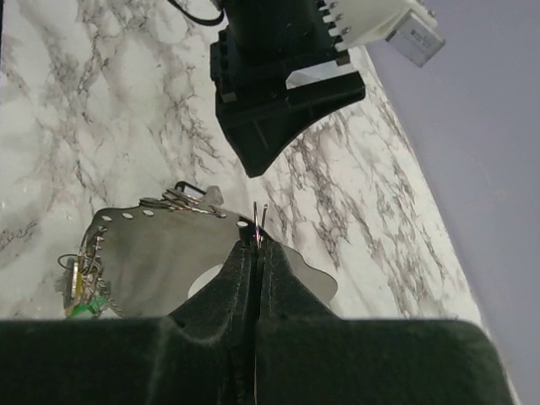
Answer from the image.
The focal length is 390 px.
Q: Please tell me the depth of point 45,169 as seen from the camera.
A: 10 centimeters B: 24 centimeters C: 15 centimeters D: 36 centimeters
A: D
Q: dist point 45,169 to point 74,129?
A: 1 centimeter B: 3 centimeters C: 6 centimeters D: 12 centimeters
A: C
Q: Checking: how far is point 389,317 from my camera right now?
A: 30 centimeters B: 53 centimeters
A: B
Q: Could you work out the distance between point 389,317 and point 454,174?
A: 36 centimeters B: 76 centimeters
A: A
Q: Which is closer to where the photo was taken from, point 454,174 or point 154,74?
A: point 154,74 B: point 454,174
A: A
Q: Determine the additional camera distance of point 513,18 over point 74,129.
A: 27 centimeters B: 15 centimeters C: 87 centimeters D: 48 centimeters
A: A
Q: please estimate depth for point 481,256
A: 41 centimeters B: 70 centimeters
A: B
